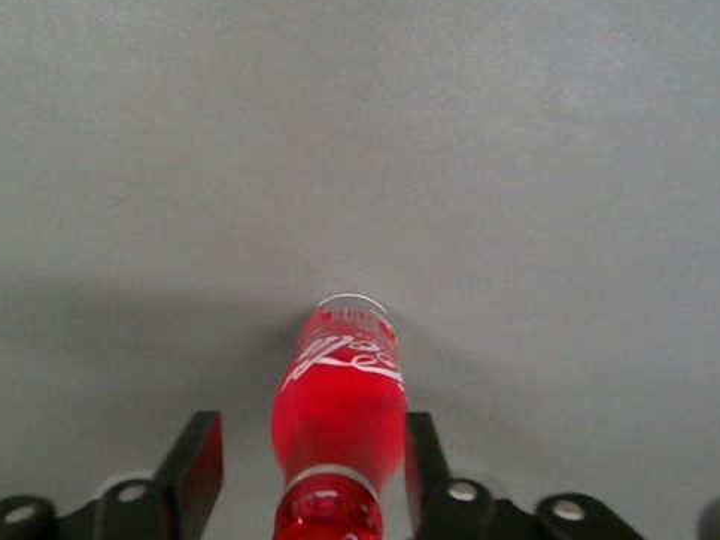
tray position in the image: Can't see any tray
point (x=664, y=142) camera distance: 0.307 meters
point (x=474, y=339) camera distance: 0.324 meters
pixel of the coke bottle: (x=337, y=406)
